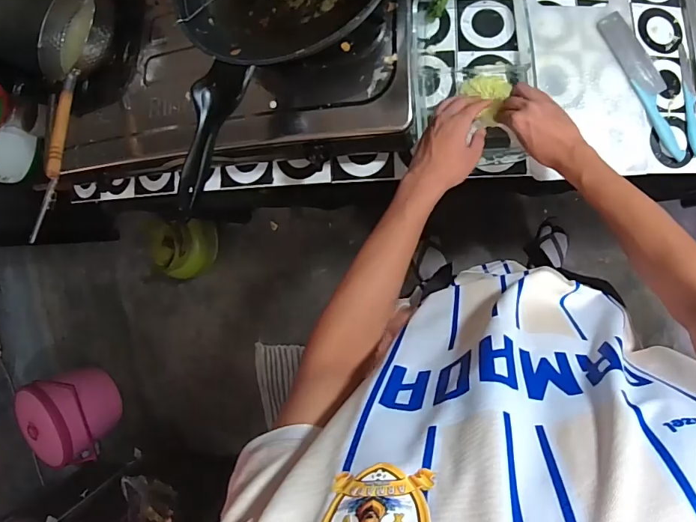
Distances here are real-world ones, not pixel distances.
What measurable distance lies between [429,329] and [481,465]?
0.21m

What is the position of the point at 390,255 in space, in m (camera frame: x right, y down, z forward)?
(0.047, -0.007, 0.509)

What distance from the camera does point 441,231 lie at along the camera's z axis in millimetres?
1488

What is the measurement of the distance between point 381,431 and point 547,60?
60.2 centimetres

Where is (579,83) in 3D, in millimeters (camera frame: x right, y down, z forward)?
(348, -277, 608)

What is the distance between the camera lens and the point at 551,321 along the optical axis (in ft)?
1.28

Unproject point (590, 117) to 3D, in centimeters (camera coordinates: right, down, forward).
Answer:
(36.6, -22.1, 61.3)

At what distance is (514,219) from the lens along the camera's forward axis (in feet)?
4.70

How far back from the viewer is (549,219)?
4.585 ft

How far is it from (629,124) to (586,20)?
187mm

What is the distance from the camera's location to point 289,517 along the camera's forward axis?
23.9 centimetres

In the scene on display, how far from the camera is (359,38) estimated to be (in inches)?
22.08

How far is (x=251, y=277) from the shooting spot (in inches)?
68.95

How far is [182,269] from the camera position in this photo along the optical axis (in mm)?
1525

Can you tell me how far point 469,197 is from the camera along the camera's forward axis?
4.862 ft
